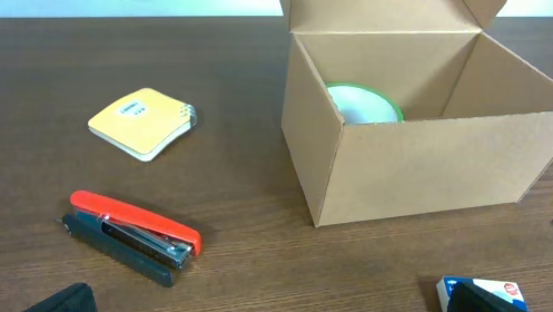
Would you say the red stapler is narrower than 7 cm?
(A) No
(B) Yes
B
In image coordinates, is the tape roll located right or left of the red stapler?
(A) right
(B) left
A
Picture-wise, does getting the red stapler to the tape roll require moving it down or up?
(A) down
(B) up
B
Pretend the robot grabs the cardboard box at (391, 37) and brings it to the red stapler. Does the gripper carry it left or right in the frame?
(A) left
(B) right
A
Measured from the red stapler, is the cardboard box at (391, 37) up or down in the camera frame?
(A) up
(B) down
A
